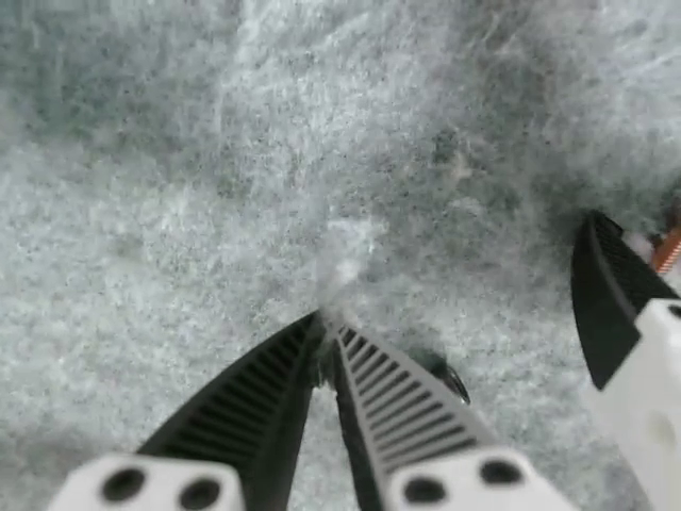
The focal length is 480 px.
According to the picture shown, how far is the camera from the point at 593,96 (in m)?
0.158

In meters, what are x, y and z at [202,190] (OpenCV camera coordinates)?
(-0.049, -0.023, 0.170)

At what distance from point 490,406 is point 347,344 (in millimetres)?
111

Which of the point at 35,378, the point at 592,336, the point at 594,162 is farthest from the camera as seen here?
the point at 35,378

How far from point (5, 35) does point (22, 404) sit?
5.69 inches

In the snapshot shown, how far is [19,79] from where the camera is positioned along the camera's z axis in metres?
0.156

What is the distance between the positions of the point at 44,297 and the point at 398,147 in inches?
5.71

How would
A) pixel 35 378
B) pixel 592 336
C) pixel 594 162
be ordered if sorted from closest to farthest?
1. pixel 592 336
2. pixel 594 162
3. pixel 35 378

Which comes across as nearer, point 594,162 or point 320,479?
point 594,162

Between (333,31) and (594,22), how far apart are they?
0.267ft

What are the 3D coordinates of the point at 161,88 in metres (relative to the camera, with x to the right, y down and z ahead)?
(-0.059, -0.055, 0.158)

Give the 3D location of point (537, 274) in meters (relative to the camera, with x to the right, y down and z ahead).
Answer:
(0.073, 0.007, 0.180)

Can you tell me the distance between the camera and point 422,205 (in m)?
0.171

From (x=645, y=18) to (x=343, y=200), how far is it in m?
0.111

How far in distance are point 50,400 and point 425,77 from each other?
196 millimetres

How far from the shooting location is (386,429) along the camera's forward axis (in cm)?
8.6

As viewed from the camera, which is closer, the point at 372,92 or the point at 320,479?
the point at 372,92

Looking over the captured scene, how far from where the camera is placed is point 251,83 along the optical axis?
15.7cm

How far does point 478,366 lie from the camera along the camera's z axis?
0.195m

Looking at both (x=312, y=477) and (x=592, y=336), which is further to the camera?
(x=312, y=477)

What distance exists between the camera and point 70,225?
0.572 ft

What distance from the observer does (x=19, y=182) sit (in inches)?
6.64

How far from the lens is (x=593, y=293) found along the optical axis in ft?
0.469
